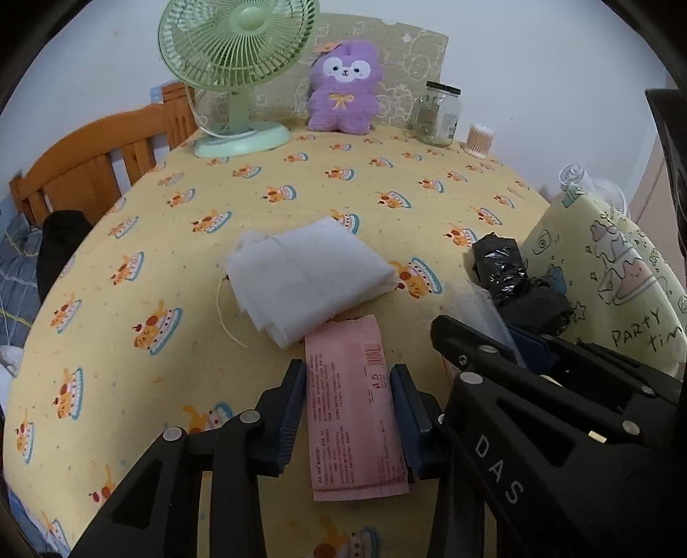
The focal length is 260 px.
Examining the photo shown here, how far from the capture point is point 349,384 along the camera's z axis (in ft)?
0.371

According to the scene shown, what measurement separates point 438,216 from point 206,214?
0.758ft

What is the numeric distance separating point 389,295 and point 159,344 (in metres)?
0.151

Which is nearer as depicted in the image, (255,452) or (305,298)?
(255,452)

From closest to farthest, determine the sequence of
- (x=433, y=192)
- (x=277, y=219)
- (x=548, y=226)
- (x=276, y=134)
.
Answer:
(x=548, y=226), (x=277, y=219), (x=433, y=192), (x=276, y=134)

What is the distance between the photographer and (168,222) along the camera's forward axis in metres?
0.208

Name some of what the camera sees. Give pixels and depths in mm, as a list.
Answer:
- folded white cloth [307, 281]: 136 mm
- desk [150, 266]: 169 mm
- pink packet [352, 412]: 104 mm

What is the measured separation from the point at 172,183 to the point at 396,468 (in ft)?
1.226

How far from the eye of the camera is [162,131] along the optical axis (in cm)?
41.3

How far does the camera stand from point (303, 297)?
0.430 ft

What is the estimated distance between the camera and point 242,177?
27.5 centimetres

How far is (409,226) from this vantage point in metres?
0.231

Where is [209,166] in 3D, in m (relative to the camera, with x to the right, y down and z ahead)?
(-0.191, -0.187, 0.299)

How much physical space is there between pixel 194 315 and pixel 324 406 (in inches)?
3.98

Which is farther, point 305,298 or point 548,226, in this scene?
point 548,226

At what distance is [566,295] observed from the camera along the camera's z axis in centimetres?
14.0

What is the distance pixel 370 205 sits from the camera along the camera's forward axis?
0.249 meters

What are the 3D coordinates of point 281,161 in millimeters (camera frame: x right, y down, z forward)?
(-88, -188, 315)
